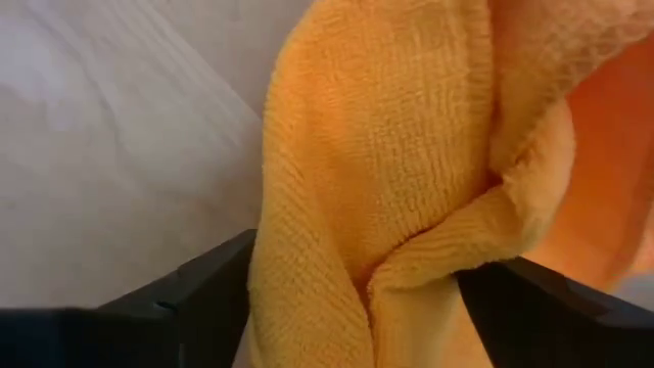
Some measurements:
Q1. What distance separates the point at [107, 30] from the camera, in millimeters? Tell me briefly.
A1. Looking through the camera, the point at [107, 30] is about 99mm away.

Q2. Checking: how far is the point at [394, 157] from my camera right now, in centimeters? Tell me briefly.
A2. The point at [394, 157] appears at a camera distance of 7.6cm.

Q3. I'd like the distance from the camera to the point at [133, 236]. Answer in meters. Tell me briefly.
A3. The distance from the camera to the point at [133, 236] is 0.098m.

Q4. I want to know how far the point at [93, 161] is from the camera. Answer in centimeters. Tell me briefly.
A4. The estimated depth of the point at [93, 161] from the camera is 9.6cm.

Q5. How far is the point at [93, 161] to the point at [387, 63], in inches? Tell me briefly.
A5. Measured point to point, the point at [93, 161] and the point at [387, 63] are 3.4in apart.

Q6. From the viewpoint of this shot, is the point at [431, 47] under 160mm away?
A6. yep

